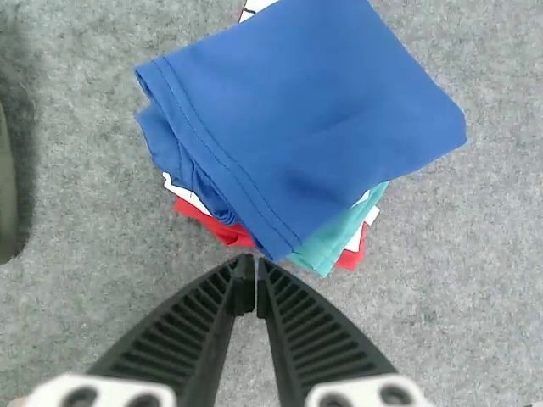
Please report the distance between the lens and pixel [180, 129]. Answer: 8.7 inches
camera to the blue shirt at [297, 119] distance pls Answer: 9.2 inches
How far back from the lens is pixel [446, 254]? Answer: 13.8 inches
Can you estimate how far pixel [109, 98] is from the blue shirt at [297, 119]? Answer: 5.5 inches
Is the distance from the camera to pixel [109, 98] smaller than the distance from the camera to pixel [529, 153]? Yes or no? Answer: yes
